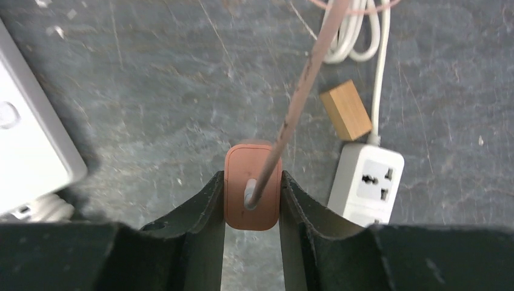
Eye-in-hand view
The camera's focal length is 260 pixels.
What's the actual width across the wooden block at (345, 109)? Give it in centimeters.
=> 3.1 centimeters or so.
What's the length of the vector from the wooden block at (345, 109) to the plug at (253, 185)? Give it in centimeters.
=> Straight line: 14.8 centimeters.
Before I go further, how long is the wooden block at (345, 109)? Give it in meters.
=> Roughly 0.052 meters.
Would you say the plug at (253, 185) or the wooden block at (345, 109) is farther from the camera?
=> That would be the wooden block.
